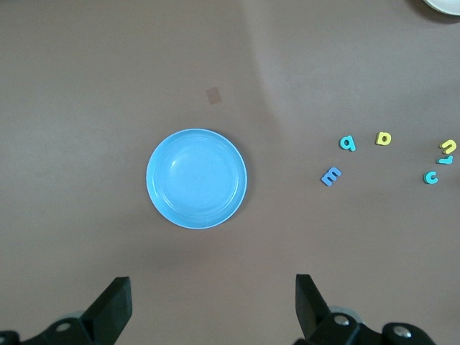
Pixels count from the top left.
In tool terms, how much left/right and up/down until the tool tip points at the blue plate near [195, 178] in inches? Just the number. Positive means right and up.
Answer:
[-2.5, +0.8]
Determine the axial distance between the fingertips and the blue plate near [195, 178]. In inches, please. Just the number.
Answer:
15.9
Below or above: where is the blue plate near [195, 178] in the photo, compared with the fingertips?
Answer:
above
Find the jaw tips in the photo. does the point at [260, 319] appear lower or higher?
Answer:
lower
